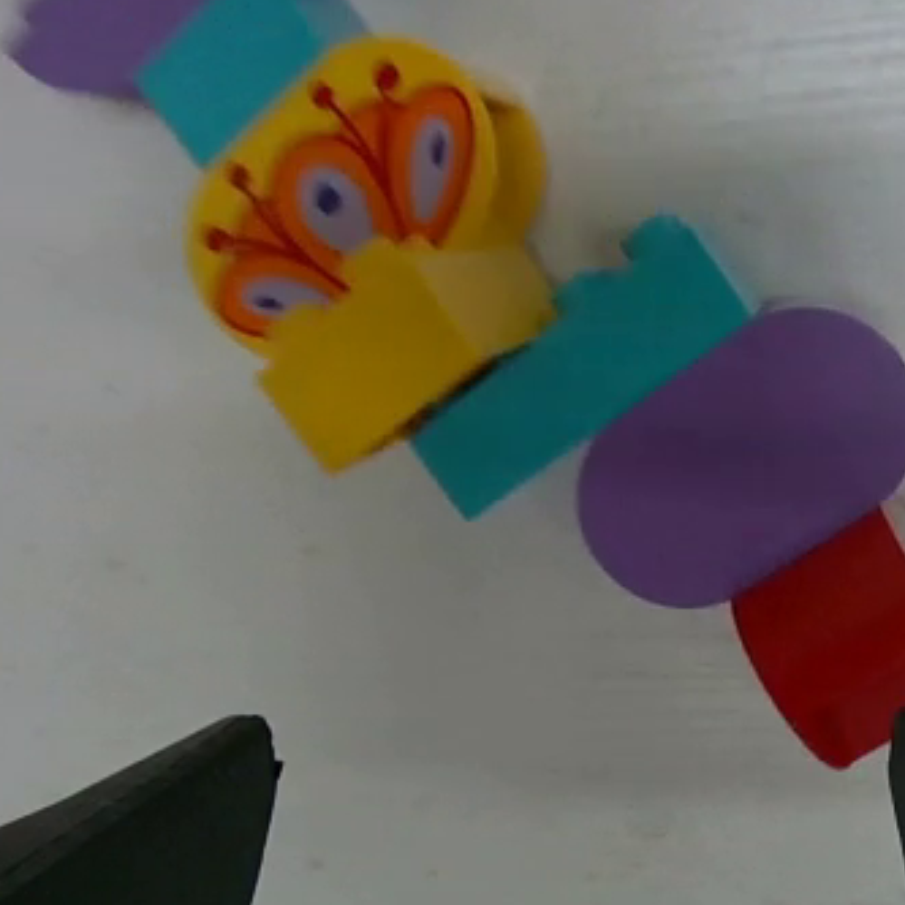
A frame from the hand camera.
The rounded purple brick at (x=784, y=436) - right of the hand or not? Yes
How much farther forward along the tool axis is the rounded purple brick at (x=784, y=436) than the fingertips? 0.058 m.
